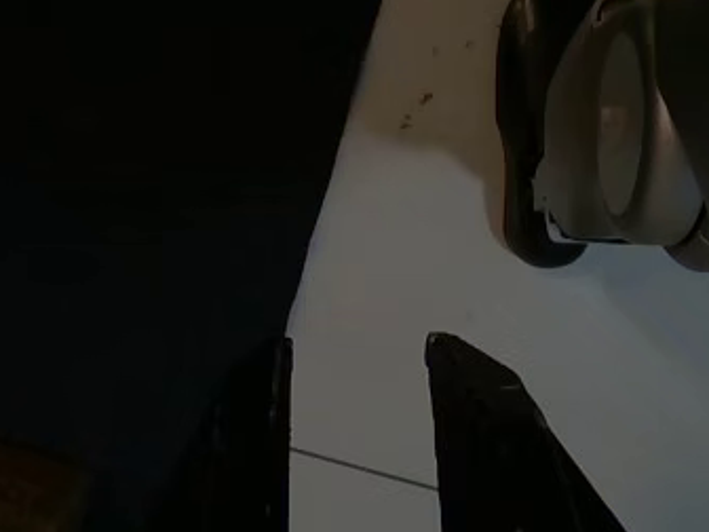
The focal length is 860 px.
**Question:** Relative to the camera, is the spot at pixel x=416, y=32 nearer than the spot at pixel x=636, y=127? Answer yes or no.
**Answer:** No

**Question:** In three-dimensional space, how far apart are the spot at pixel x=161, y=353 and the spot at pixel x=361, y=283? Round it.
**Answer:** ~0.15 m

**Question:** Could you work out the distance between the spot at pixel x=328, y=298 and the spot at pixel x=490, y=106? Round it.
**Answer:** ~0.18 m

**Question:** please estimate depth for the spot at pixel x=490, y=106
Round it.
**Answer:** ~0.59 m

